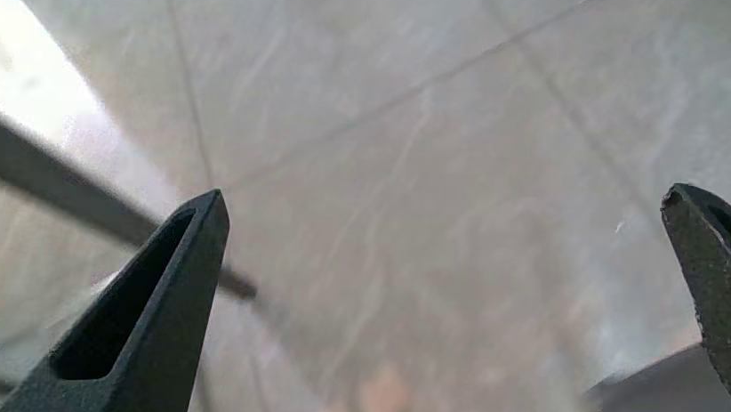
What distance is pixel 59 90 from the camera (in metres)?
1.331

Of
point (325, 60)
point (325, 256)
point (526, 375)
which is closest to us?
point (526, 375)

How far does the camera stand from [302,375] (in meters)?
0.793

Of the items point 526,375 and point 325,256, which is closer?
point 526,375

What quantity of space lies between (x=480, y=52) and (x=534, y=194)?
300mm

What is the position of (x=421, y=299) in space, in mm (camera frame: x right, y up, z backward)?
(78, -130, -787)

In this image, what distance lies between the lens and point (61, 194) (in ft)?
1.950

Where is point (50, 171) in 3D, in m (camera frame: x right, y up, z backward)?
(-0.309, 0.033, -0.584)

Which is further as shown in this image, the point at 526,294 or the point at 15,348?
the point at 15,348

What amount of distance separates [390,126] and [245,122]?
28.9cm

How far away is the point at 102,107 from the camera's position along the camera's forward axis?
1.244 meters

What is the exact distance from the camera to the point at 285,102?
3.500 ft

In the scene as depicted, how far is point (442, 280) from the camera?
0.790 m

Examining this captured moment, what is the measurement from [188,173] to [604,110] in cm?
71.7

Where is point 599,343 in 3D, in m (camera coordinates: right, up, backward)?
(0.285, -0.167, -0.674)

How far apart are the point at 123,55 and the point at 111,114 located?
0.165 m

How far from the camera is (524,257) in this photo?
2.505 feet

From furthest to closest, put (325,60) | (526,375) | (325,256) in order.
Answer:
(325,60) → (325,256) → (526,375)

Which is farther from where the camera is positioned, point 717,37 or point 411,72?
point 411,72

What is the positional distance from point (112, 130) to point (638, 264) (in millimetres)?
1012

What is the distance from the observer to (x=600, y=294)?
704mm

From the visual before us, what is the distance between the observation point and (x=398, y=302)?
79.6 cm

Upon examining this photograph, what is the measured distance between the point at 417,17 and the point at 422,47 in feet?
0.264
